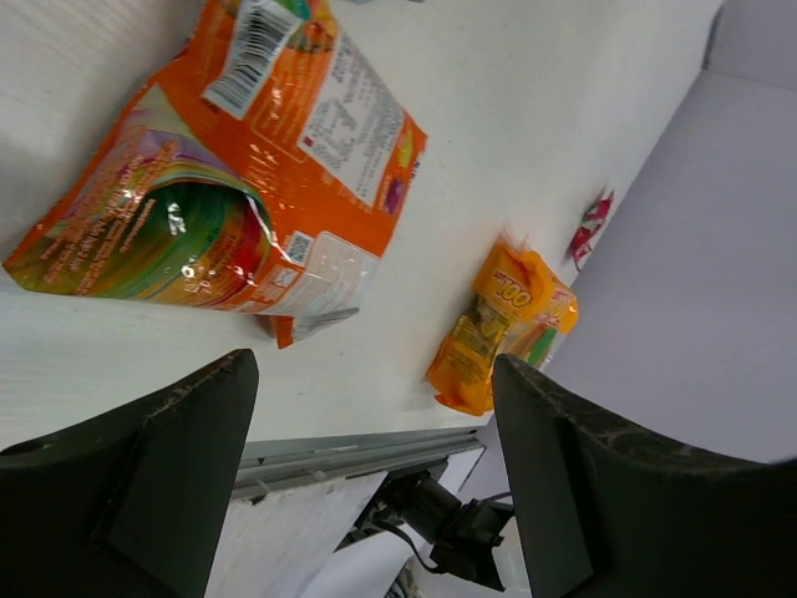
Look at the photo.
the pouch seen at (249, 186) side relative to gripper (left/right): left
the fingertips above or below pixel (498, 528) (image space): above
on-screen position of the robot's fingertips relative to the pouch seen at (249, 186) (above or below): below
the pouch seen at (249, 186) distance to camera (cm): 16
